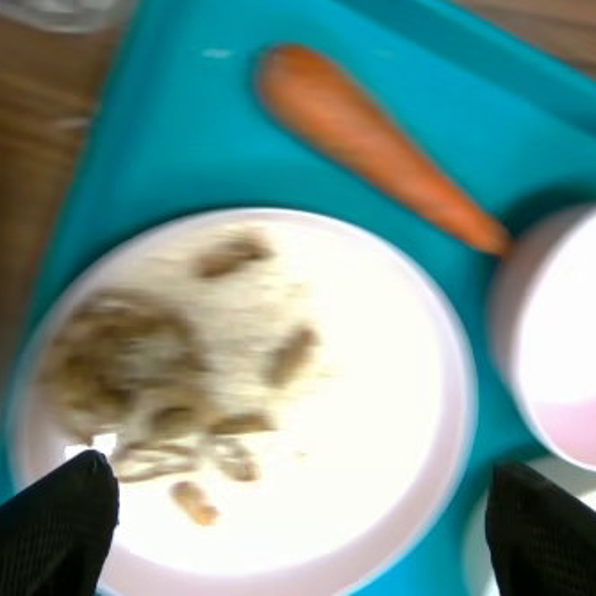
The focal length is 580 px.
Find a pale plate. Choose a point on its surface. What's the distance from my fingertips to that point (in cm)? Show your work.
Where the fingertips would meet: pixel (297, 481), depth ≈ 9.5 cm
Pale plate: pixel (320, 436), depth ≈ 25.6 cm
Ahead = object depth - fingertip depth = 25.6 - 9.5 = 16.1 cm
Right of the fingertips ≈ 0.8 cm
Down from the fingertips ≈ 3.7 cm
Distance = √(ahead² + right² + down²) = √(16.1² + 0.8² + 3.7²) = 16.5 cm
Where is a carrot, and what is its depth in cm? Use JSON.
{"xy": [382, 150], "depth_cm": 21.4}
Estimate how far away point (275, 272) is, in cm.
23.3
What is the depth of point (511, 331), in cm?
22.9
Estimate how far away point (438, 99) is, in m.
0.24
